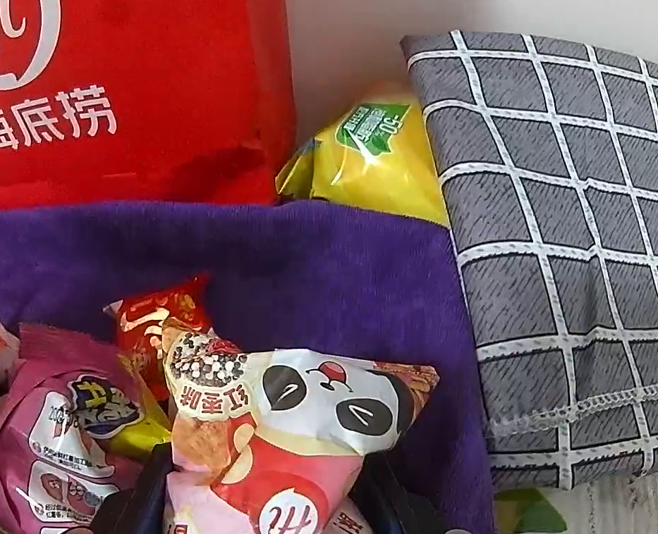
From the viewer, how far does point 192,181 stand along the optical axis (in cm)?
20.1

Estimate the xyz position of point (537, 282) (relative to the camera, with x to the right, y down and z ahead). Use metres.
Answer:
(0.083, 0.003, 0.160)

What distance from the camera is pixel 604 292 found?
0.167 metres

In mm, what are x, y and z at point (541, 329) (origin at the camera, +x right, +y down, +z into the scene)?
(82, 20, 152)

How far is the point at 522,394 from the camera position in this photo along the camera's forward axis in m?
0.143

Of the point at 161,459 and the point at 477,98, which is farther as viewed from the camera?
the point at 477,98

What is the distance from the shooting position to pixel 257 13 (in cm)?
15.6

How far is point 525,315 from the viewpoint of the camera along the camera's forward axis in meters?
0.155

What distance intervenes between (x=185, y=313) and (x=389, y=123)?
139mm

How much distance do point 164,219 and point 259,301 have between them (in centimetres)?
6.2

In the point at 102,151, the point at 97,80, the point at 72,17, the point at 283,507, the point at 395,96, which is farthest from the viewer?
the point at 395,96

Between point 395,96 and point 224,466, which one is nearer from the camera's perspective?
point 224,466

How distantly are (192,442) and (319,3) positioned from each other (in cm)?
24.9

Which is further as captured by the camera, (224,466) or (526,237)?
(526,237)

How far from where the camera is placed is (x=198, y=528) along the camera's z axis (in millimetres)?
73

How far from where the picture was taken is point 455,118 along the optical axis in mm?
197

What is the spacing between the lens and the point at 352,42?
0.250 meters

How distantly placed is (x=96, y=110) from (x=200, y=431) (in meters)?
0.154

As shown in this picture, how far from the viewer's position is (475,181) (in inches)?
7.16

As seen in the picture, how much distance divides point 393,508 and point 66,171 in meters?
0.214

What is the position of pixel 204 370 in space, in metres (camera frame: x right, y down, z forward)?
(-0.029, 0.024, 0.096)

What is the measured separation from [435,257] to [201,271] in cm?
11.0

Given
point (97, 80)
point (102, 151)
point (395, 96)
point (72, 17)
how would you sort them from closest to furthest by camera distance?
point (72, 17) → point (97, 80) → point (102, 151) → point (395, 96)
